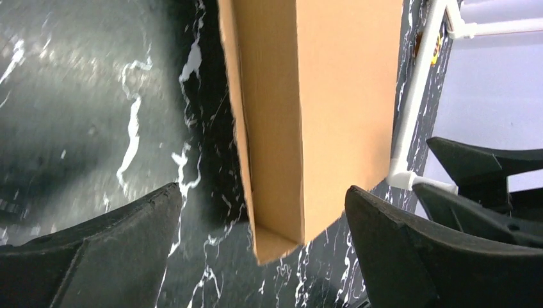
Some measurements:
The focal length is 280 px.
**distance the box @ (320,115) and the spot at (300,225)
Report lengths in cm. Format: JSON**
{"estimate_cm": 8.9}

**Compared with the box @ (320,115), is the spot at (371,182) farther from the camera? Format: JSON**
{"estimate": true}

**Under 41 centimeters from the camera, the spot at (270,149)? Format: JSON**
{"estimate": true}

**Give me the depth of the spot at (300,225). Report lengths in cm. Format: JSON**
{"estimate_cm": 22.6}

